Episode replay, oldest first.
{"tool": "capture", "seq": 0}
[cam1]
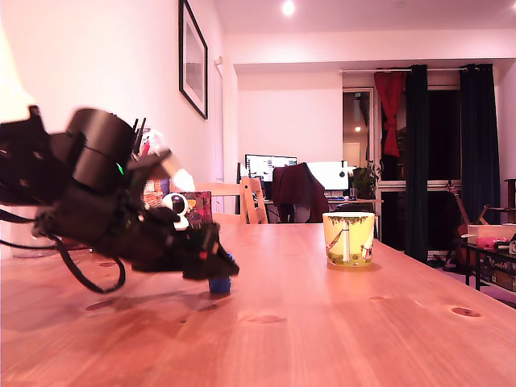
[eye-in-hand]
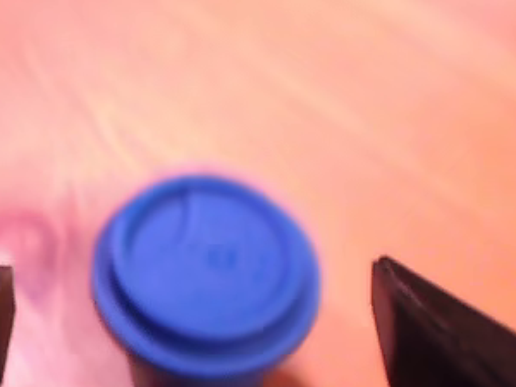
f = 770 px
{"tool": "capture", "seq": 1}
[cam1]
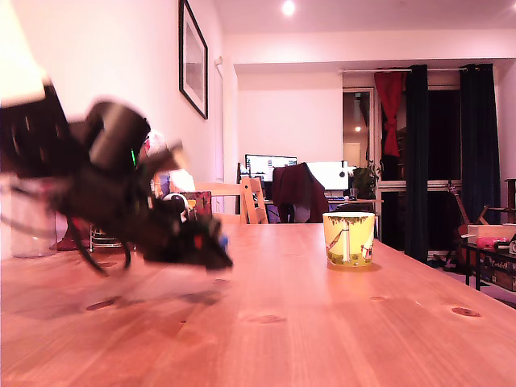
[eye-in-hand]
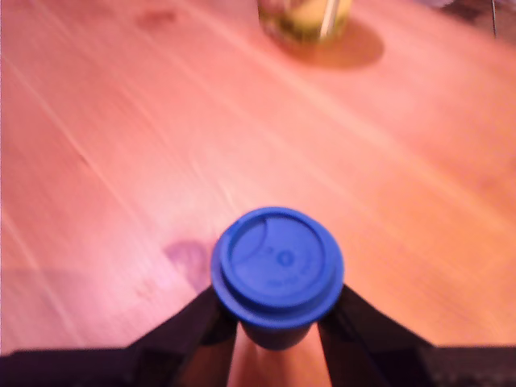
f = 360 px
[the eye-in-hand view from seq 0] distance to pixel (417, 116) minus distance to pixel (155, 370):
0.087 m
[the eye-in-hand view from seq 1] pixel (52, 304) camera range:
0.150 m
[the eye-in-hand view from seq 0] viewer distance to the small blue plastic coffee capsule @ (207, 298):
0.118 m
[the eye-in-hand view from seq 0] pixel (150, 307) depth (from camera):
0.115 m
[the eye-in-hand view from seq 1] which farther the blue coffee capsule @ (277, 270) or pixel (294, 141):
pixel (294, 141)
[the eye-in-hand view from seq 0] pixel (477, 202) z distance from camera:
0.189 m
